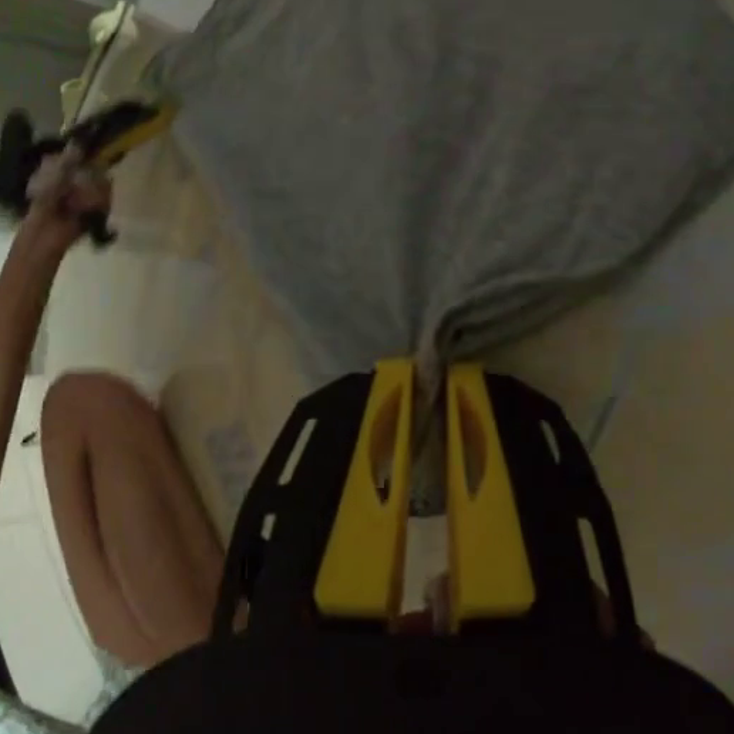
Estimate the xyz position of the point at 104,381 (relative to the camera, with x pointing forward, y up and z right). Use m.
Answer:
(0.345, -0.014, -0.251)

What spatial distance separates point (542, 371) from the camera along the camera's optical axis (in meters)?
0.15

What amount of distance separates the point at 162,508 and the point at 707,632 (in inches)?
14.84

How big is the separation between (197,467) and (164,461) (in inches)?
1.56

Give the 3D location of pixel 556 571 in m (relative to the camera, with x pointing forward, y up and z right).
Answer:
(0.059, -0.035, 0.031)

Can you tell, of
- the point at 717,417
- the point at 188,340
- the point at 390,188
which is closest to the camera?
the point at 717,417

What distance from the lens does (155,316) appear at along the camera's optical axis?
366 mm

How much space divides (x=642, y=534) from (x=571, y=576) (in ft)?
0.33

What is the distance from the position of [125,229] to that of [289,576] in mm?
513

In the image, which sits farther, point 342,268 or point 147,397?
point 147,397

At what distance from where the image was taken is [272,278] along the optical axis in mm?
230

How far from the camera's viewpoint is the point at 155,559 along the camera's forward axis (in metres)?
0.30

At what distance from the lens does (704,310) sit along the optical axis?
11.0 centimetres

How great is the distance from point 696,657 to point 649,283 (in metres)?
0.16

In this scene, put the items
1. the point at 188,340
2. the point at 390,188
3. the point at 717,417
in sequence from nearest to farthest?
the point at 717,417, the point at 390,188, the point at 188,340

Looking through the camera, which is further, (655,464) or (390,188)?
(390,188)

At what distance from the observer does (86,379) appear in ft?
1.11

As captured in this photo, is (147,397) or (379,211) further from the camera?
(147,397)

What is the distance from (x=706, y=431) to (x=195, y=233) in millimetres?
353

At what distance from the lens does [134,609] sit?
294 mm

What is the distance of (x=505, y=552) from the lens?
0.06 meters

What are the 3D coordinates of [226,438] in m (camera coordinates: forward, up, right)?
(0.286, -0.052, -0.103)

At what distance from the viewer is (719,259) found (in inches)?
4.14
